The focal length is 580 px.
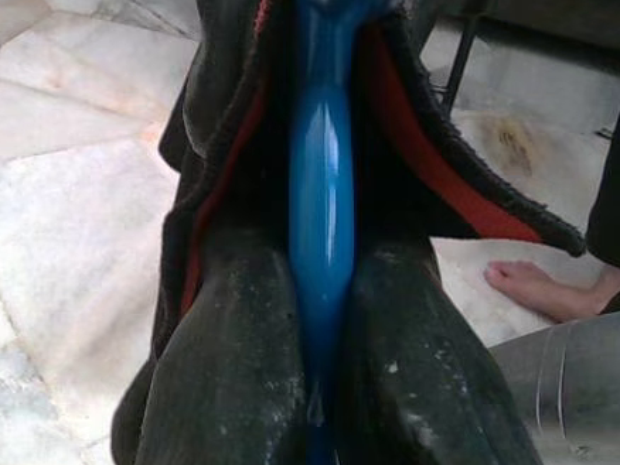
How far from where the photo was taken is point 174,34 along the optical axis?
1206mm

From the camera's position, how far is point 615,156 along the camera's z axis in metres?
0.782

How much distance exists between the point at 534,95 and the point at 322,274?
1345 millimetres

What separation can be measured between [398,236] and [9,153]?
1.044m

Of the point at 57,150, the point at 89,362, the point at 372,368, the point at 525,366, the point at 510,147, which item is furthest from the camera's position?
the point at 510,147

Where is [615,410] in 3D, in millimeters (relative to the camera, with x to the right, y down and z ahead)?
(132, 77, 265)

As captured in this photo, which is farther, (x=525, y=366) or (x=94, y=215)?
(x=94, y=215)

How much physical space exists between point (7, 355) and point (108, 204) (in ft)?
0.941

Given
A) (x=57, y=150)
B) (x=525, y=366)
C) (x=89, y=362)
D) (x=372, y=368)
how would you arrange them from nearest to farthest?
1. (x=372, y=368)
2. (x=525, y=366)
3. (x=89, y=362)
4. (x=57, y=150)

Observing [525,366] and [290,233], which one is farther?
[525,366]

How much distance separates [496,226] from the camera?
0.079m

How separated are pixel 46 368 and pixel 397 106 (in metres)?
0.829

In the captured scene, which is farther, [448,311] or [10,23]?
[10,23]

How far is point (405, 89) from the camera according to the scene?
0.241ft

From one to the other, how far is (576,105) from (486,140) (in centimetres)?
26.9

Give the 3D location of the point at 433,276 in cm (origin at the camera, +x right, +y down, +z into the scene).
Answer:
(1.6, 0.5, 7.5)

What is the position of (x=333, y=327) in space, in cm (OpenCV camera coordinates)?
(0.3, 1.2, 7.3)

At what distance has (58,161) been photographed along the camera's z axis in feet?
3.197

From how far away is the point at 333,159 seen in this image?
0.242 ft

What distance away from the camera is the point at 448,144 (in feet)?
0.244

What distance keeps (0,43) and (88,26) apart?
0.180 meters

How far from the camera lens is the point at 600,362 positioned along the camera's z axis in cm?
27.6

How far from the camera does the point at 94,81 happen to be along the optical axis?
109.2cm
